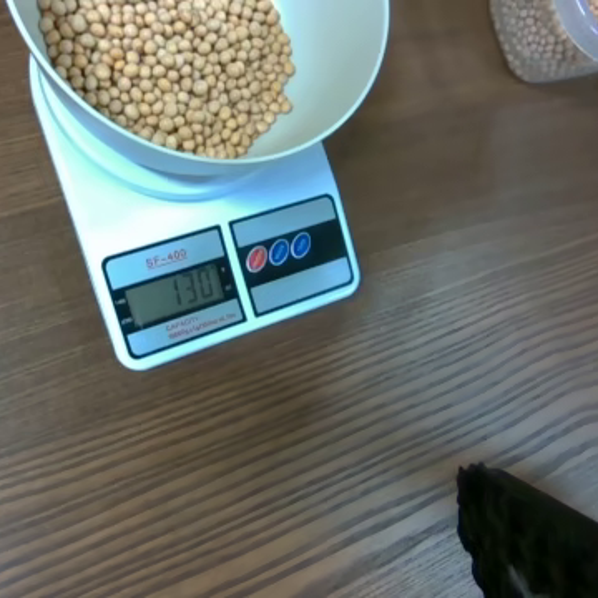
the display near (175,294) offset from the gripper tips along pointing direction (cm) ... 19
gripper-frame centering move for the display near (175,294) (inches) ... left: 1, down: 2
